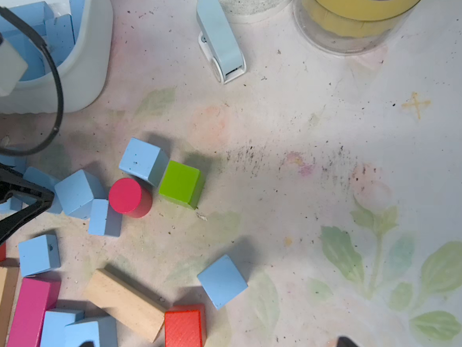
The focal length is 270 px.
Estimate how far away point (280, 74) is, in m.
0.276
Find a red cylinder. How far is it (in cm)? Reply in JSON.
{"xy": [131, 200], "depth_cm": 23.3}
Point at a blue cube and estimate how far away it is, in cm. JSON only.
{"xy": [223, 282], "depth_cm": 21.3}
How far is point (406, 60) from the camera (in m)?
0.266
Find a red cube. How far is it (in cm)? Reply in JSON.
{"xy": [183, 318], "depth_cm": 21.1}
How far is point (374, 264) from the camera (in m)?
0.234
